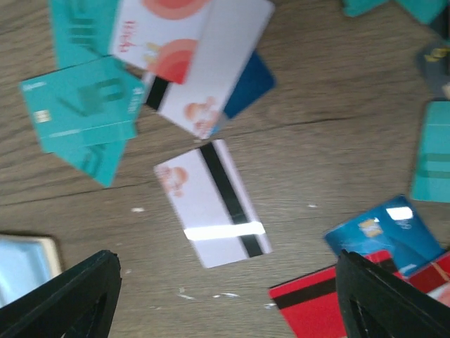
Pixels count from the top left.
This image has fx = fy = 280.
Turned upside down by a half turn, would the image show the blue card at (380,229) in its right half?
No

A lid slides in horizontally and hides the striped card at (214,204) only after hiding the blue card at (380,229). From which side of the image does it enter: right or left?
Right

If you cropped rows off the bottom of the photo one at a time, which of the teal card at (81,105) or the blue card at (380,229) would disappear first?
The blue card

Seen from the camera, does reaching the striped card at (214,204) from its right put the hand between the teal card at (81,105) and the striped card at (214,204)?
No

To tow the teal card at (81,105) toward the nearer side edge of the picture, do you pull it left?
Yes

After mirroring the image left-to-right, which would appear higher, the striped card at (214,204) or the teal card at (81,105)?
The teal card

